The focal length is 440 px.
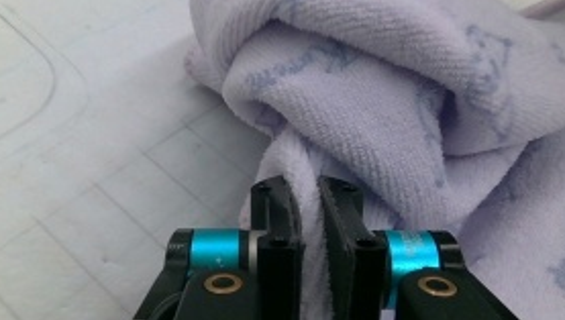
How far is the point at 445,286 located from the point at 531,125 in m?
0.074

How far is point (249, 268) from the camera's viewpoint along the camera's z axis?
8.1 cm

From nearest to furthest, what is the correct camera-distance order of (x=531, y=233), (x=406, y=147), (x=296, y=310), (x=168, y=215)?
1. (x=296, y=310)
2. (x=406, y=147)
3. (x=168, y=215)
4. (x=531, y=233)

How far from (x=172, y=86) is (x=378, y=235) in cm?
11.1

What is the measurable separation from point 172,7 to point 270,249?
155 millimetres

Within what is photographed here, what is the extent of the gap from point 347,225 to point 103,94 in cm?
11.1

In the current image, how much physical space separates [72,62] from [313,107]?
0.109 metres

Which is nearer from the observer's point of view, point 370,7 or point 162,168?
point 370,7

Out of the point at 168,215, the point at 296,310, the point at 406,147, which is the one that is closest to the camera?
the point at 296,310

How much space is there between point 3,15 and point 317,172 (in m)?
0.146

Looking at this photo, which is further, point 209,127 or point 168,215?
point 209,127

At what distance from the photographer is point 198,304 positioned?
0.064 meters

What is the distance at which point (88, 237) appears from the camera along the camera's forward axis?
4.77 inches

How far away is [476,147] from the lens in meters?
0.125

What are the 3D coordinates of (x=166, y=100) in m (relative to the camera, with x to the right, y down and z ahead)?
(-0.043, -0.022, 0.162)

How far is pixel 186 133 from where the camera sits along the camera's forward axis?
0.508 feet

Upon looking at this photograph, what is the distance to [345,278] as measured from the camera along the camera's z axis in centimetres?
7.9

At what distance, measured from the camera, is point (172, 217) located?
13.2cm

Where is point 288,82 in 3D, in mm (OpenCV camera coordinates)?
(1, -17, 100)

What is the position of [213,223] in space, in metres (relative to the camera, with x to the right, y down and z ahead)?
(-0.021, 0.020, 0.134)

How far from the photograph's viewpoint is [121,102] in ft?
0.513

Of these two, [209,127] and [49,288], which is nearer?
[49,288]

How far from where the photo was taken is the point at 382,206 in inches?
4.25
